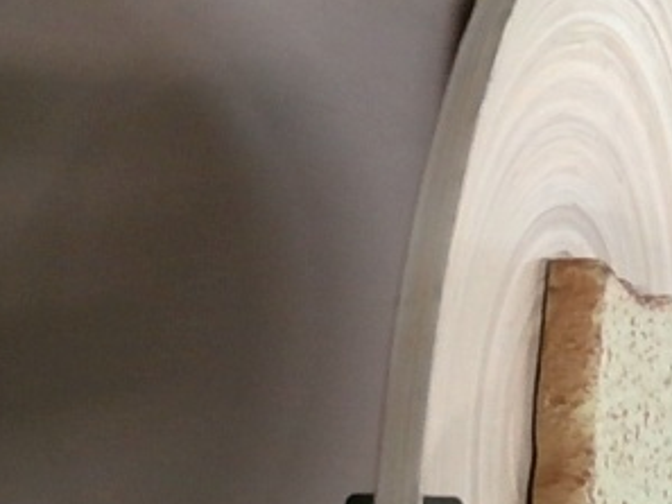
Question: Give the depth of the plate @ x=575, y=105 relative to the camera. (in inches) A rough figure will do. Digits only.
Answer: 9

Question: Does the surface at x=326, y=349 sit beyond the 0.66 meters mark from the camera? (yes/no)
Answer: no

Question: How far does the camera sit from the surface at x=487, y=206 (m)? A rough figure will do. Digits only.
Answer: 0.20

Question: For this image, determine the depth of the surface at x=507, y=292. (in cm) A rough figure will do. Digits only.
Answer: 22

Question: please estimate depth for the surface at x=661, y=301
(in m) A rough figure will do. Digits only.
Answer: 0.26

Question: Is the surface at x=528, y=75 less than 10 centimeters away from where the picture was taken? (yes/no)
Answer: no

